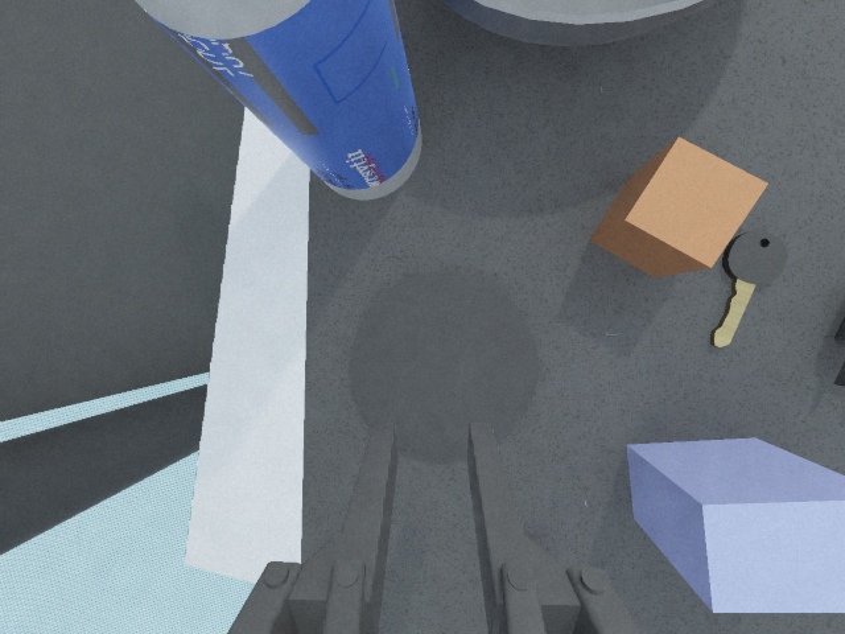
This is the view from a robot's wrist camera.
gripper pushed 1 inch where it points... still short of the cube located at (677, 210)? (Y/N)
Y

Compute the up-down displacement of the key located at (746, 275) from the gripper's pointing axis in the tool frame.
up 1.8 inches

In the photo, does the key located at (746, 275) appear to the left of the hand? (Y/N)
N

